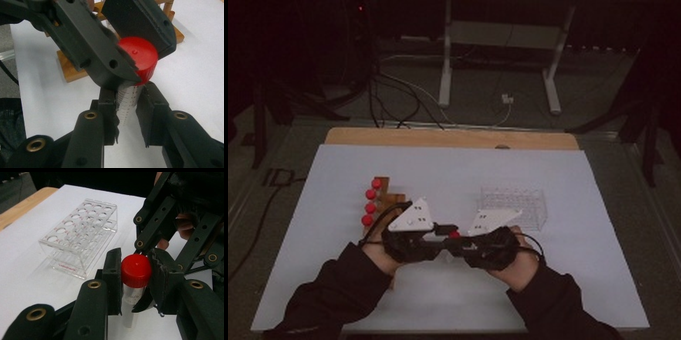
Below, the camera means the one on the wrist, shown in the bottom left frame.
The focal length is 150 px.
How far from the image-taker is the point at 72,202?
0.48 m

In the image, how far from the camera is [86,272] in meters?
0.30

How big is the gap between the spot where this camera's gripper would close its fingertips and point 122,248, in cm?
23.2

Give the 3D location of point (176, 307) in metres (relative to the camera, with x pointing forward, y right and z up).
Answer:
(0.077, 0.034, -0.027)

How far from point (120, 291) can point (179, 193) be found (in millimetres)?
90

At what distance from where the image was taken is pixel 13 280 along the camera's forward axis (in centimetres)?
29.9

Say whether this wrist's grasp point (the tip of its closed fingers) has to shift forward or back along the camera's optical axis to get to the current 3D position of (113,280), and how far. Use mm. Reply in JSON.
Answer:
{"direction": "back", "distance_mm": 37}

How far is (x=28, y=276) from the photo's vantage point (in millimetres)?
303

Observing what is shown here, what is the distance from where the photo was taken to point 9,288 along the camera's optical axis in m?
0.29

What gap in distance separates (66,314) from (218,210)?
115mm

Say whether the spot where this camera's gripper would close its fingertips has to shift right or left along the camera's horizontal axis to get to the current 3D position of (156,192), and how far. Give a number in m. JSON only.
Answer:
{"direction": "right", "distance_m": 0.020}

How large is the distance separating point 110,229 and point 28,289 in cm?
21.3

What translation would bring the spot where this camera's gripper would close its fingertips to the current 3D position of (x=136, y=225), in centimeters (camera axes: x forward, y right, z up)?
(1.9, 0.5, 3.4)

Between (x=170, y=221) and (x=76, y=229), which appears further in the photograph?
(x=76, y=229)

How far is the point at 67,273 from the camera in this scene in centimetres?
30.3

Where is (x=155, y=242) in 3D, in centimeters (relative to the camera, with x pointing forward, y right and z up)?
(13.4, 3.9, 1.2)

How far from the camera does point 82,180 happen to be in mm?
1132

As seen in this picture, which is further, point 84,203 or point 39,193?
point 39,193

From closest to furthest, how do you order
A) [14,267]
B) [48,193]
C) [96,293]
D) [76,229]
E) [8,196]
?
[96,293] → [76,229] → [14,267] → [48,193] → [8,196]

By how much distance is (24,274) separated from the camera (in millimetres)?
307

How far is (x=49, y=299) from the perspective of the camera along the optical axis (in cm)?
26.9

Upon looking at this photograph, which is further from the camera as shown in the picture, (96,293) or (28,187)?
(28,187)

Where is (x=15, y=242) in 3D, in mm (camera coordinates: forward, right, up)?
(370, -225, 30)

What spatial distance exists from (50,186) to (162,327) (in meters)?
1.53

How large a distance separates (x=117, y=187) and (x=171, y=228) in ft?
3.03

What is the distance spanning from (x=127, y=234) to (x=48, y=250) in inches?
7.24

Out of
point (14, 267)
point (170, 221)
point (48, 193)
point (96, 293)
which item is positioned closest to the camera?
point (96, 293)
